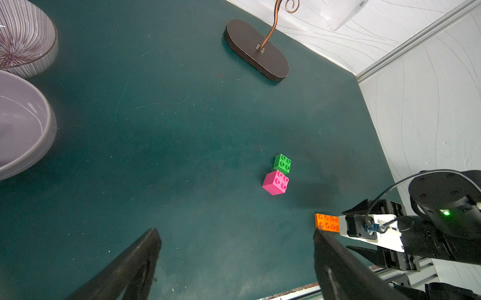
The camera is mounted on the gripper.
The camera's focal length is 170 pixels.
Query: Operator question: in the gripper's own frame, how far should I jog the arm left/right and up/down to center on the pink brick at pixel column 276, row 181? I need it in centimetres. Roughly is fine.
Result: Right: 7cm, down: 12cm.
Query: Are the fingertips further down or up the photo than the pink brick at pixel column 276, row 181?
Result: Down.
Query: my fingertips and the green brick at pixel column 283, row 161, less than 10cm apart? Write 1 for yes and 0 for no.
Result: 0
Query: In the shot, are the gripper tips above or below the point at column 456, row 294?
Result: Above.
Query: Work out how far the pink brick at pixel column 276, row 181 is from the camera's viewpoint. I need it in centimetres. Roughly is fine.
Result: 32cm.
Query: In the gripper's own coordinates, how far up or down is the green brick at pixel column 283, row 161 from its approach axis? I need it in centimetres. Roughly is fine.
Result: Down: 11cm.
